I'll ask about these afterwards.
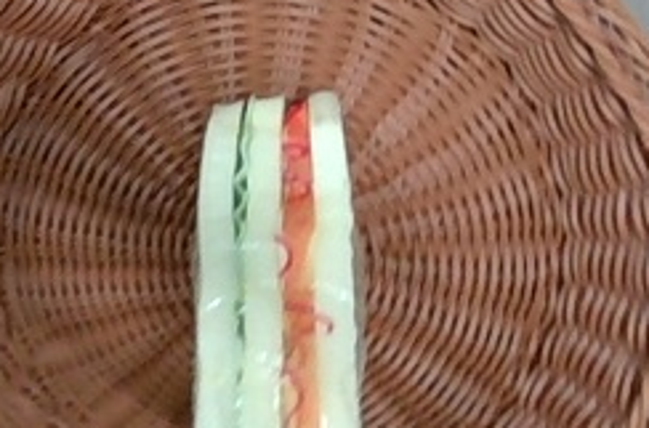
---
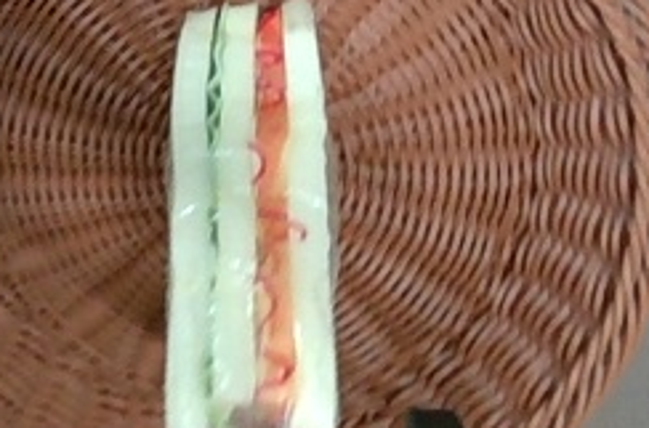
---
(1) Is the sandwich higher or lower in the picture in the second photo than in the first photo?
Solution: higher
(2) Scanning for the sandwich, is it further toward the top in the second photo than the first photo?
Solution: yes
